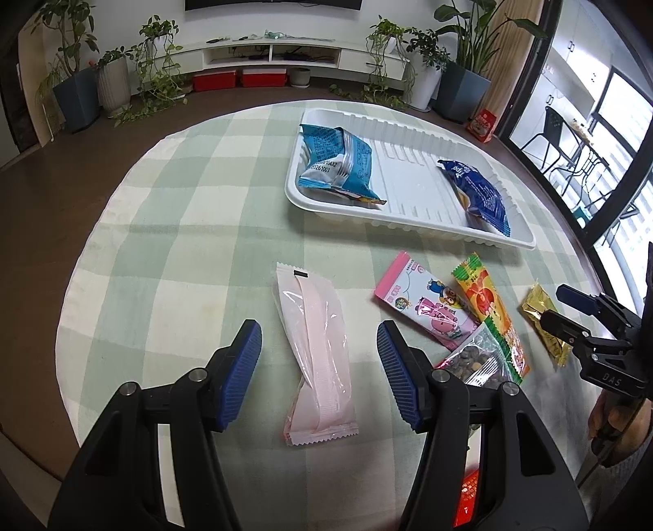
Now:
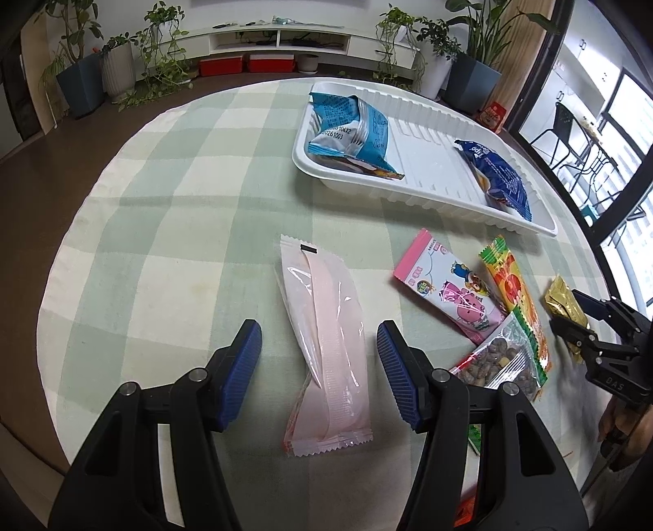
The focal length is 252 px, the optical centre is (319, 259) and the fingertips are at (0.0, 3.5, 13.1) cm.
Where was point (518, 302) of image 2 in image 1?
[490, 313]
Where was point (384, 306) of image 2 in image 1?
[366, 321]
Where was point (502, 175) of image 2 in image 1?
[481, 193]
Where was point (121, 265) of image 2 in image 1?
[135, 288]
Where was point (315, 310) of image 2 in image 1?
[306, 326]
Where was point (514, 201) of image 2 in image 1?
[492, 218]
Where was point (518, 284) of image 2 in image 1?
[491, 297]
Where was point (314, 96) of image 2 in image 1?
[304, 127]
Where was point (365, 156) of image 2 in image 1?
[350, 186]
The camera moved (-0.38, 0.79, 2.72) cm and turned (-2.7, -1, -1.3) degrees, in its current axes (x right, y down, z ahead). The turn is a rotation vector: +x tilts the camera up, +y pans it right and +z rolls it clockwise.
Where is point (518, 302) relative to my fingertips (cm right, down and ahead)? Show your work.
Same point in image 1: (490, 313)
Lens distortion: too large to triangulate
Depth by eye ≈ 13.8 cm
Right of the camera ≈ 14.5 cm
Down from the camera ≈ 3.1 cm
From the fingertips = (right, down, depth) - fingertips = (14.5, 3.1, 13.8) - (0.0, 3.5, 13.1) = (14.5, -0.4, 0.7) cm
Between the fingers? no
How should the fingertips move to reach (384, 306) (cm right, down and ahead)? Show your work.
Same point in image 1: (366, 321)
Lens distortion: small
Corrected for the turn = (366, 321) rotated by (2.7, 1, 1.3) degrees = (369, 310)
Parallax in x = 369 - 384 = -15 px
Pixels from centre = 369 - 319 = 50 px
Depth = (focal length · move right - pixels from centre · move ahead) / parallax = (252 · (-0.38) - 50 · 2.72) / (-15) = (-95.76 - 136) / (-15) = -231.76 / (-15) = 15.5 cm
Right of the camera = (x - centre x) · depth / focal length = (384 - 319) · 15.5 / 252 = 4.0 cm
Down from the camera = (y - centre y) · depth / focal length = (306 - 259) · 15.5 / 252 = 2.9 cm
From the fingertips = (right, down, depth) - fingertips = (4.0, 2.9, 15.5) - (0.0, 3.5, 13.1) = (4.0, -0.6, 2.4) cm
Between the fingers? no
